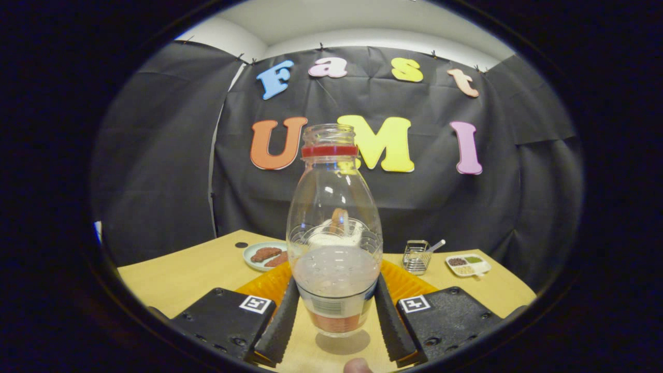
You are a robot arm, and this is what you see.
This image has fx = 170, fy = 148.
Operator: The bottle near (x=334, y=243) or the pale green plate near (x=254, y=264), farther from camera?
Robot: The pale green plate.
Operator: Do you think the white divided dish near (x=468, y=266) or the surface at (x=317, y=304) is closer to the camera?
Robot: The surface at (x=317, y=304).
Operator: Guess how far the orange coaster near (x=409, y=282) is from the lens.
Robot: About 3.6 inches.
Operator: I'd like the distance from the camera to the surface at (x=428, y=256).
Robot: About 16.5 inches.
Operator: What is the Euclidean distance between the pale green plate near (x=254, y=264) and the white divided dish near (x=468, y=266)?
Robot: About 26.9 inches.
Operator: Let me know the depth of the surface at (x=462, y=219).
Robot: About 24.4 inches.
